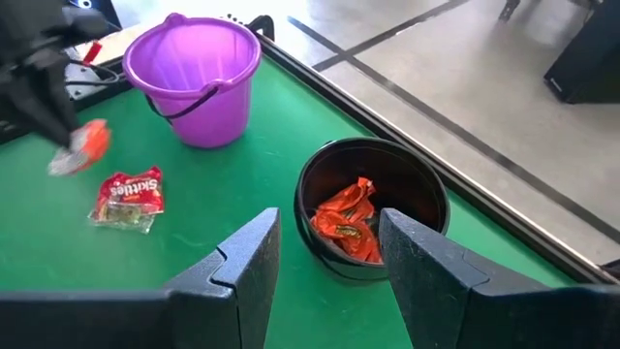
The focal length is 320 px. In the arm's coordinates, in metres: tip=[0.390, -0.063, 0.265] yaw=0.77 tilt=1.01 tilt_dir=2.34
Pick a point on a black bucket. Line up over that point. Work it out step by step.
Black bucket: at (371, 158)
Where the gripper would land: (316, 348)
Error right in the image ≈ 0.063 m
Error up in the image ≈ 0.181 m
Image right, in the arm's axes = (cos(yaw), sin(yaw)) = (cos(0.77), sin(0.77)) = (0.718, 0.696)
Image up, in the arm's axes = (-sin(yaw), cos(yaw)) = (-0.696, 0.718)
Move = error right × image right + error up × image up = 0.063 × (0.718, 0.696) + 0.181 × (-0.696, 0.718) = (-0.081, 0.174) m
New position = tip + move = (0.390, -0.063) + (-0.081, 0.174) = (0.309, 0.111) m
Length of the move = √((-0.081)² + 0.174²) = 0.192 m
Already lined up (within 0.02 m)? 0.192 ≥ 0.02, so no
